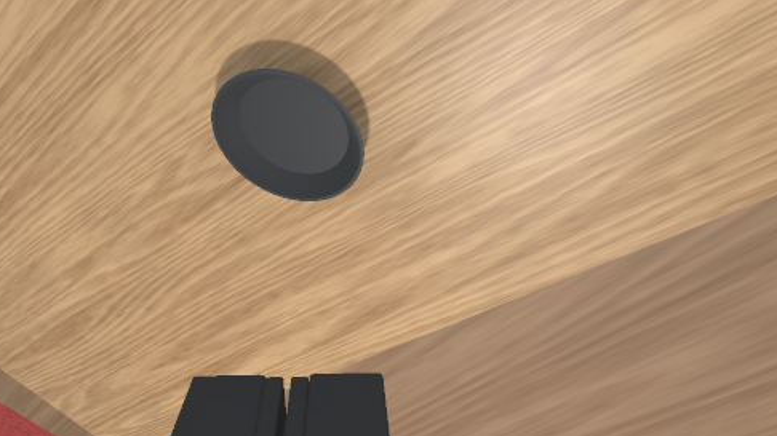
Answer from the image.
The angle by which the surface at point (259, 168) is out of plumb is 45°.
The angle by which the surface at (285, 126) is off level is 0°.
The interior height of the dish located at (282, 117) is 9 mm.
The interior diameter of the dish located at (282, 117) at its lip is 71 mm.
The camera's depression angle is 45°.
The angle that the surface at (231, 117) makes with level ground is 44°.
